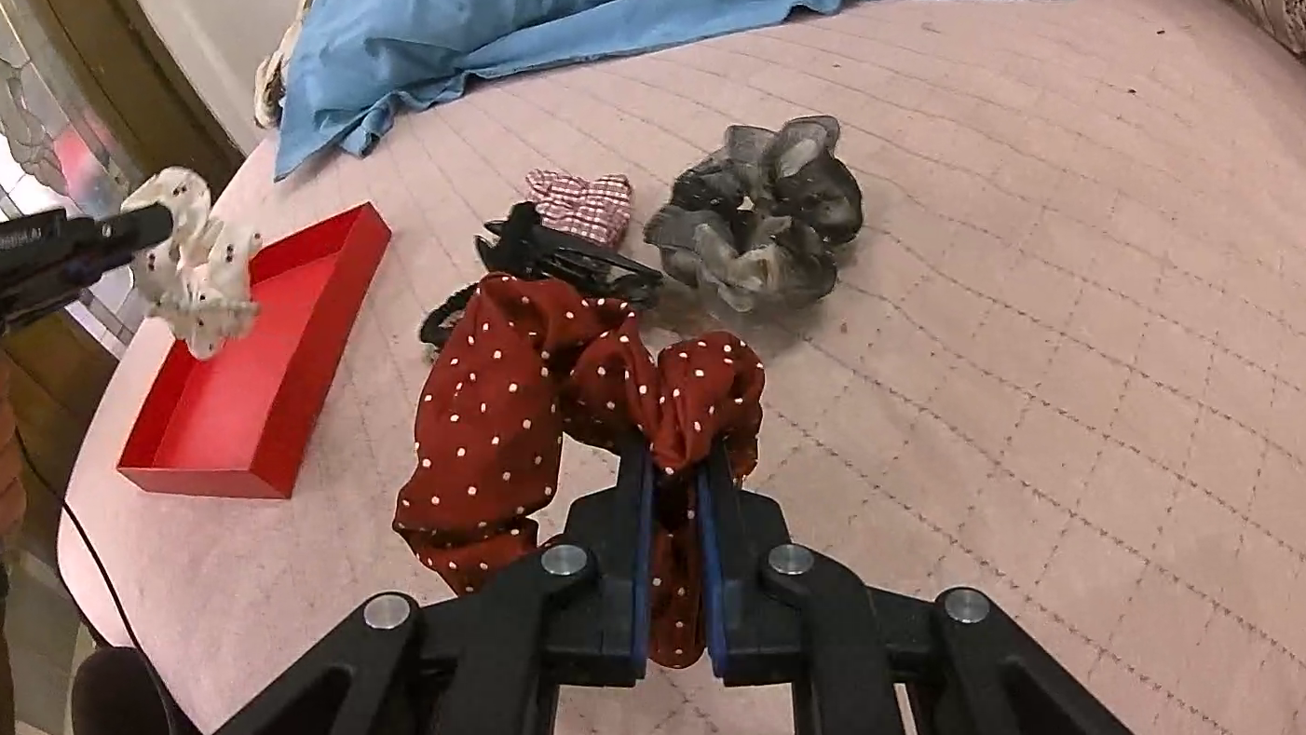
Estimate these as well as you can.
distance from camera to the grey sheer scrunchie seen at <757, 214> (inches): 9.6
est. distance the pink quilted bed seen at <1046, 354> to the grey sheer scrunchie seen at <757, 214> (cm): 13.7
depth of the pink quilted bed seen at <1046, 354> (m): 0.189
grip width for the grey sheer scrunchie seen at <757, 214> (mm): 100
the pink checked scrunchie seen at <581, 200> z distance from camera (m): 0.313
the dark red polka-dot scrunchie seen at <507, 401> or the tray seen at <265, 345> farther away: tray
